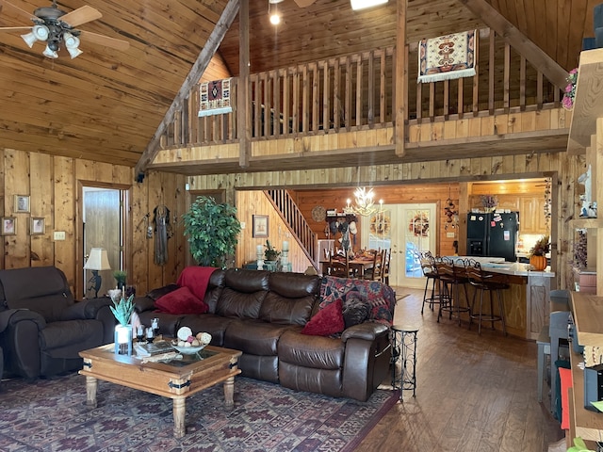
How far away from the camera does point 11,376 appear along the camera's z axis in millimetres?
4059

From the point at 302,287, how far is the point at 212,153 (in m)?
2.51

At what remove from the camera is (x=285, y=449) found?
9.37ft

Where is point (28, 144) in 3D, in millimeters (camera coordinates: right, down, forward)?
(-3508, -1048, 5465)

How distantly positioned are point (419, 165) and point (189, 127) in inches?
134

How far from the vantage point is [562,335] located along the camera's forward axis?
3.30 meters

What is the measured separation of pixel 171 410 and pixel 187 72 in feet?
14.9

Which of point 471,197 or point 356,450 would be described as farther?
point 471,197

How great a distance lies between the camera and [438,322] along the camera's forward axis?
6.64 meters

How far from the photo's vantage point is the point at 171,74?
5887mm

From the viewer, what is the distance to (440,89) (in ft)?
22.5

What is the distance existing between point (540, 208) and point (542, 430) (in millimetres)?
6783

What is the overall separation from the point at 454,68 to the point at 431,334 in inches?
138

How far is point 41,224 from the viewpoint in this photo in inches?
223

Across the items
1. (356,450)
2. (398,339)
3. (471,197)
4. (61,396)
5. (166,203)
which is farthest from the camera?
(471,197)

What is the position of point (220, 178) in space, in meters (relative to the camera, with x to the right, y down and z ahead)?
(-1.45, -0.86, 7.67)

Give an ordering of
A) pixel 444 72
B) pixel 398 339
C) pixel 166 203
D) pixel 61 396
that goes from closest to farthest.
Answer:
pixel 61 396, pixel 444 72, pixel 398 339, pixel 166 203

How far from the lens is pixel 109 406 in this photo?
3498 mm

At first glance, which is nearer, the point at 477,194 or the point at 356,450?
the point at 356,450

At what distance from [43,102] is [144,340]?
3253mm

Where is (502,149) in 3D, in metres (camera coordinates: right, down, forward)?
(2.39, -0.91, 5.04)

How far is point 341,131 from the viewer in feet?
16.7

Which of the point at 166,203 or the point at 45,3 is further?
the point at 166,203
